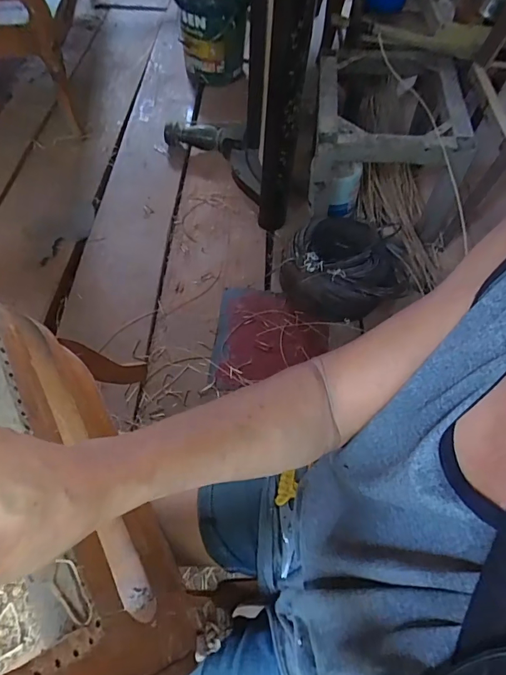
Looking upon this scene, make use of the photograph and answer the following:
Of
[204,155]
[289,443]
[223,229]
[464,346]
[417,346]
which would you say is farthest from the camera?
[204,155]

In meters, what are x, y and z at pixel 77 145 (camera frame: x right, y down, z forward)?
(-0.624, -0.684, 1.510)

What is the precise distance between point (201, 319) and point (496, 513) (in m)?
1.002

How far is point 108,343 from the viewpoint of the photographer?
1.081m

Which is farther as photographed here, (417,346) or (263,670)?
(263,670)

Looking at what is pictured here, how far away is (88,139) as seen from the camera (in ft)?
5.051

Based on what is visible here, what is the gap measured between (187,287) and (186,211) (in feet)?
0.982

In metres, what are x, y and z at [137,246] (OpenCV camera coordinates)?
(-0.358, -0.281, 1.309)

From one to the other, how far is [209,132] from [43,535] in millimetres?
1505

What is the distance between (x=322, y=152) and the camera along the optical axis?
3.558ft

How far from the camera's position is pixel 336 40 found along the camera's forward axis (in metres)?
2.045

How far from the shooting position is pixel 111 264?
1253 mm

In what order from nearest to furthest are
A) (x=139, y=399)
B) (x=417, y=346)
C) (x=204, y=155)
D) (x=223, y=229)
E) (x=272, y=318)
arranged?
(x=417, y=346) → (x=139, y=399) → (x=272, y=318) → (x=223, y=229) → (x=204, y=155)

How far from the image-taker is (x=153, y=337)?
1127 millimetres

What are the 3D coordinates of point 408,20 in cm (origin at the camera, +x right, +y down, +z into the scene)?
(47.6, -96.5, 129.3)

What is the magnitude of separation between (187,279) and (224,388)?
1.172ft

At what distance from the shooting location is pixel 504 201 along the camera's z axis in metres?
1.479

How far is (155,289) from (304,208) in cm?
53.7

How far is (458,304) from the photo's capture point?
0.280 m

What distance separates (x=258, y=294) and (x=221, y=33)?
111.5cm

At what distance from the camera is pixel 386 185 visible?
1382 mm

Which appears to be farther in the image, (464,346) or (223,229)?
(223,229)

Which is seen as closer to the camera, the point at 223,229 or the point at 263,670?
the point at 263,670
